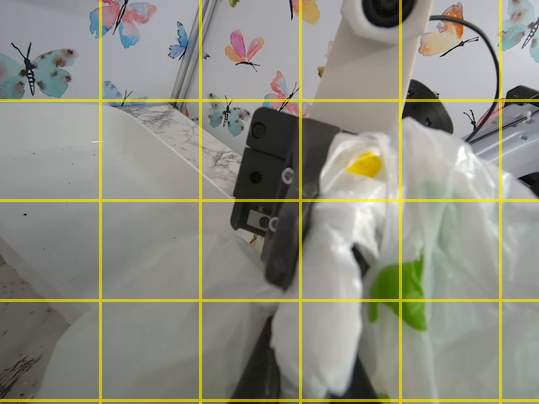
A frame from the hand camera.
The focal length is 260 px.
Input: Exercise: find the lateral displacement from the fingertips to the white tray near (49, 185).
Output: 35.0 cm left
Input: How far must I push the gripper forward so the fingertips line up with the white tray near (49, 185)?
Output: 25.4 cm
